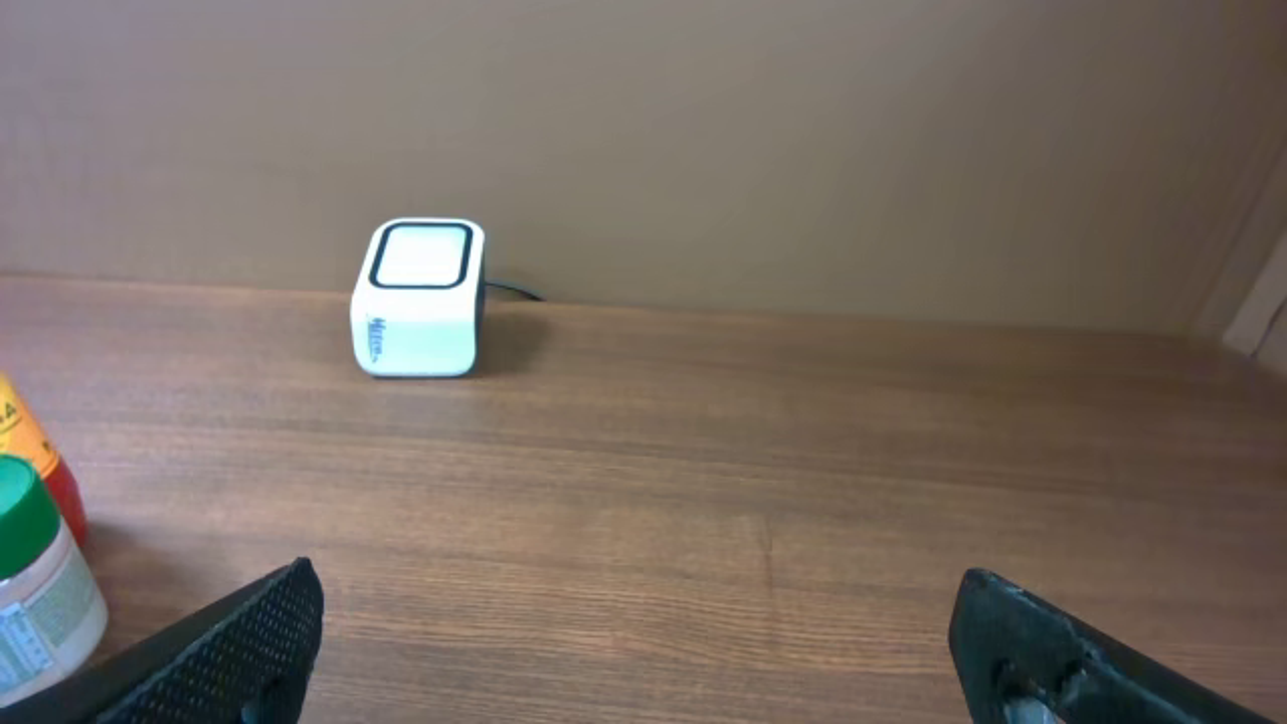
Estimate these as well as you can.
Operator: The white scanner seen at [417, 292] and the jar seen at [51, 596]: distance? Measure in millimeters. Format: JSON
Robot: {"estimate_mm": 283}
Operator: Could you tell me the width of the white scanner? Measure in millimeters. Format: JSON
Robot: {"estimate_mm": 94}
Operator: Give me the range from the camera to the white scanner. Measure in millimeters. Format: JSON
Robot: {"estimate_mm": 479}
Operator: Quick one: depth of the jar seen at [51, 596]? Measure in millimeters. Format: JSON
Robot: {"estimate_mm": 237}
